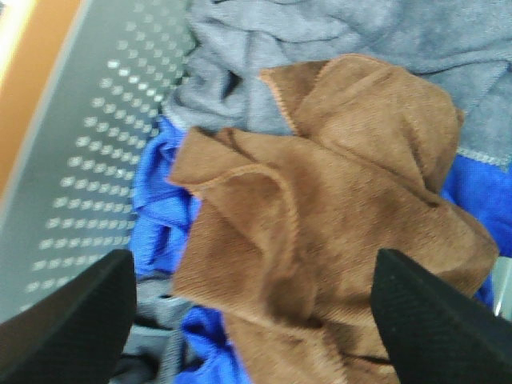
relative position of the grey perforated basket at (x=89, y=159) wrt fingertips in gripper coords
=> 0.082 m to the left, then 0.008 m up, then 0.090 m forward
In this camera frame, is the grey cloth at (x=320, y=32) above or below where the gripper is pointing, i.e. should it move up or down?
=> up
What about the rust-brown towel at (x=336, y=200), within 0.04 m of the jaw tips? Reply YES or NO.
=> NO
What distance along the pointing axis separates the jaws from the grey cloth at (x=320, y=32)?
=> 0.179 m
How far is the blue cloth at (x=155, y=208) laterally from where the fingertips are?
=> 0.062 m to the left
would 0.23 m of forward travel leave the gripper short of the blue cloth at (x=155, y=208)
Reply YES or NO.
=> NO
Do you need to move left to be aligned with the grey cloth at (x=320, y=32)? Reply YES or NO.
=> NO
